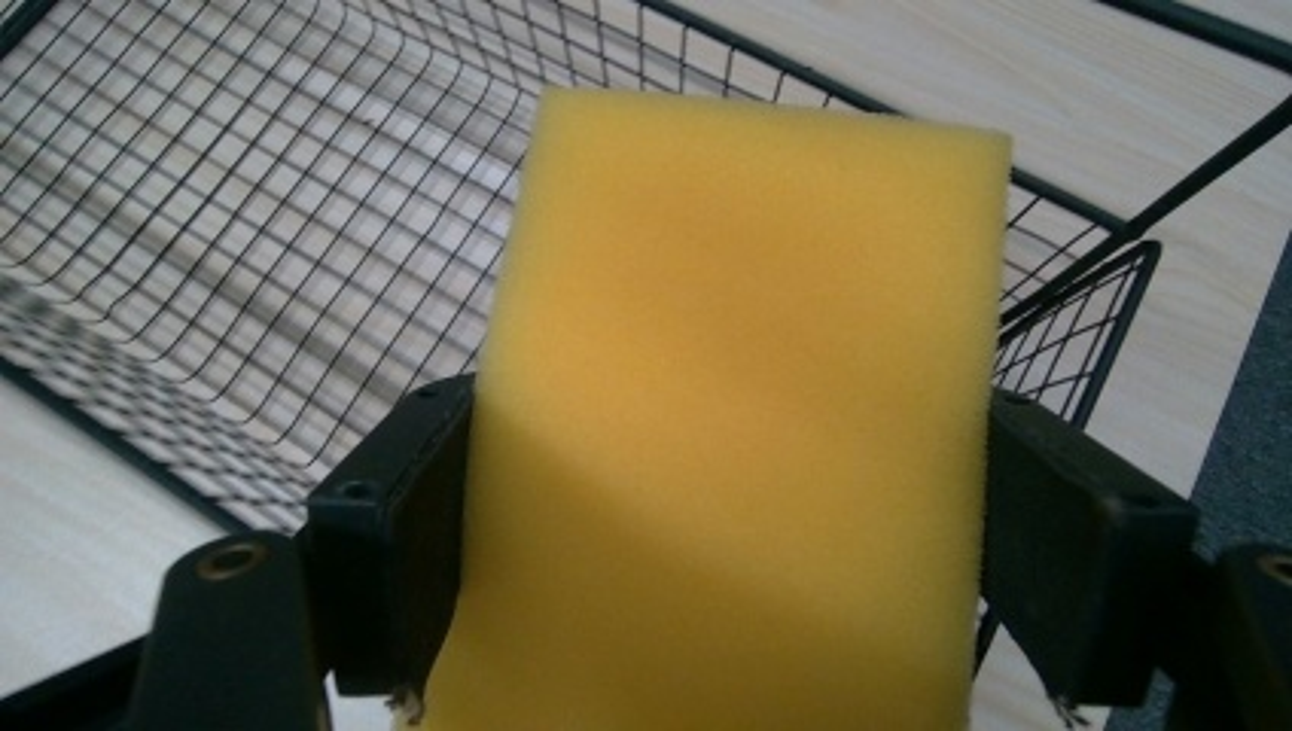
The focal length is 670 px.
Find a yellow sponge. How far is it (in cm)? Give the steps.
Position in the image: (732, 443)
Opposite edges: (477, 408), (982, 444)
Apparent size = sqrt((982 - 477)**2 + (444 - 408)**2) = 506 px
True size ~ 6.6 cm
Distance = focal length * true size / apparent size = 670 * 6.6 / 506 = 8.7 cm
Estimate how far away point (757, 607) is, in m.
0.082
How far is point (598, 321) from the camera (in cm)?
8.8
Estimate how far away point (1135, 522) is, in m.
0.063
